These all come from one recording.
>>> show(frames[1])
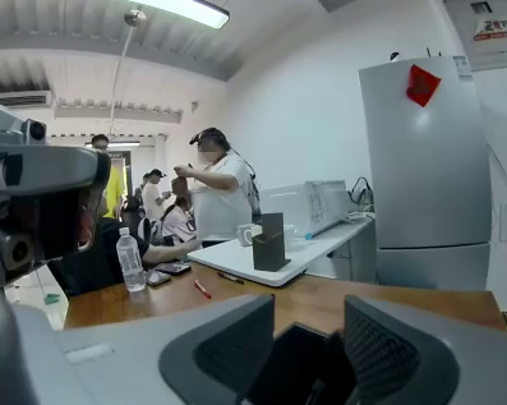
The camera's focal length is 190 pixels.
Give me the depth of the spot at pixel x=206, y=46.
Roughly 2.11 m.
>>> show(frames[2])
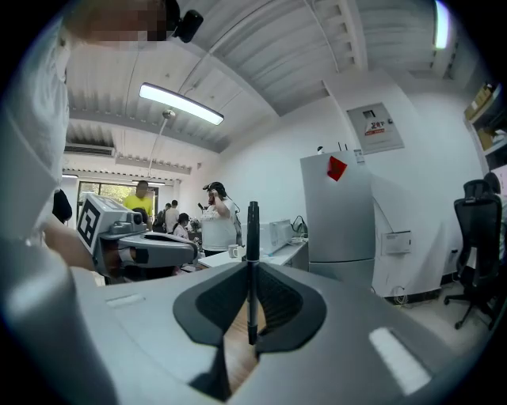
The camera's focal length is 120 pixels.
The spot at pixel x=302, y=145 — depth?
Roughly 1.57 m.
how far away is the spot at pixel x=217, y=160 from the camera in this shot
Roughly 2.88 m.
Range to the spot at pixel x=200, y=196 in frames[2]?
Roughly 3.34 m.
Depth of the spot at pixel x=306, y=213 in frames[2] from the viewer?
Roughly 0.87 m.
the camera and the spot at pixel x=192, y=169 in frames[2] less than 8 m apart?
Yes.
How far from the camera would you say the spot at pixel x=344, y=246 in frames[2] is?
Roughly 0.72 m.
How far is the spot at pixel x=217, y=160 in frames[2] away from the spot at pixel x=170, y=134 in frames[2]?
Roughly 1.25 m.
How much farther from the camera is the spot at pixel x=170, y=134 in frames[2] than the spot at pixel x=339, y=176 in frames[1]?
0.41 m.
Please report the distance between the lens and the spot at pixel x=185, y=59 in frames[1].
Roughly 2.25 m.
